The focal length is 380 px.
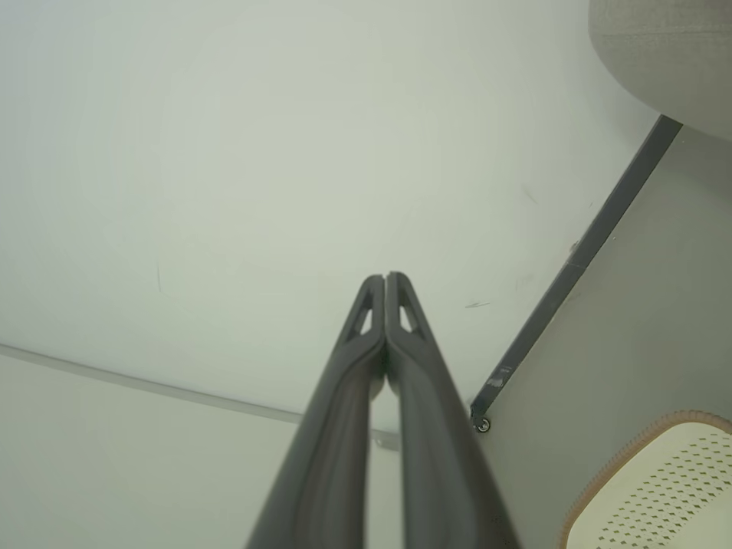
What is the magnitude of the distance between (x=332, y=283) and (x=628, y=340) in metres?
0.56

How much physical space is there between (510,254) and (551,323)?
0.17 metres

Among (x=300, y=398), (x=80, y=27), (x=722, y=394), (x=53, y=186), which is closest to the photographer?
(x=722, y=394)

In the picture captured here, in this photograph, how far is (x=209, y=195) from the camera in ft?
2.36

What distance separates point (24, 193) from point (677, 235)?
110.5cm

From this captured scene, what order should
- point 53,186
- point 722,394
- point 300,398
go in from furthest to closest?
point 300,398 → point 53,186 → point 722,394

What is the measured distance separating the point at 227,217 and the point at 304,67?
0.989ft

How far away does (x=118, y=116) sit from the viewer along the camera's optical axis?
2.105 ft

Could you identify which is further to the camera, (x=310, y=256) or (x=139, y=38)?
(x=310, y=256)

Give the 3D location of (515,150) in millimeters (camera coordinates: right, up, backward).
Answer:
(274, 225, -706)

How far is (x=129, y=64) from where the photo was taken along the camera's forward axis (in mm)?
604

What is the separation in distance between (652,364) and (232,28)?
2.656 feet

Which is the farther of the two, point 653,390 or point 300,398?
point 300,398

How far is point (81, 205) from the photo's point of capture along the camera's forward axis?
2.348 feet

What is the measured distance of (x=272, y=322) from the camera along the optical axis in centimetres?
87.9

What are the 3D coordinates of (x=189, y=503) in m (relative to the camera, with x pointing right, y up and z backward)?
(-0.408, -0.529, -0.832)

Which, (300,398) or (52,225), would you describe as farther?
(300,398)

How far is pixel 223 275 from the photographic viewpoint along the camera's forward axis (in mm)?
811

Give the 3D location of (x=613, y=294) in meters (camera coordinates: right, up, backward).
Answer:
(0.435, -0.034, -0.654)

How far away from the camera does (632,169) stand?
68.5 centimetres

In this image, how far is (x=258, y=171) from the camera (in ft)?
2.30

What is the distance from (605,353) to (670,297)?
0.453ft

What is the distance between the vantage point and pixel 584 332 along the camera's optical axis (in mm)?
695
